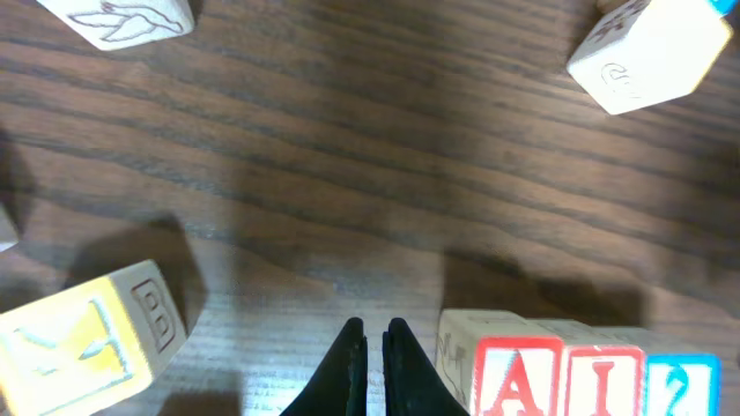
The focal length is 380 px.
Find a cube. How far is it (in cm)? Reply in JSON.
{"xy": [497, 365], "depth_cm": 11.0}
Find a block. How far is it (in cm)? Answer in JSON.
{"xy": [119, 23], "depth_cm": 10.5}
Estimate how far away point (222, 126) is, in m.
0.124
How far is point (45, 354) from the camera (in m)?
0.088
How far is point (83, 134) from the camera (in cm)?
11.6
